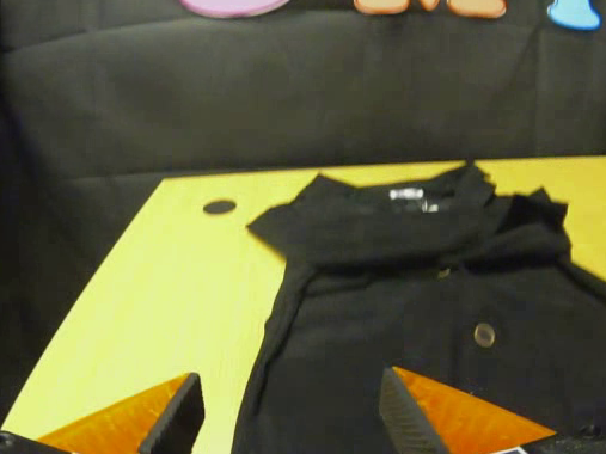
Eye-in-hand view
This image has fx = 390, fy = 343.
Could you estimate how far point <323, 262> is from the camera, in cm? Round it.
Looks like 36 cm.
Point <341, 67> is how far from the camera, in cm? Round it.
66 cm.
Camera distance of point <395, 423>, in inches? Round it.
Looks like 4 in.
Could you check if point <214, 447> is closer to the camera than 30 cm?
Yes
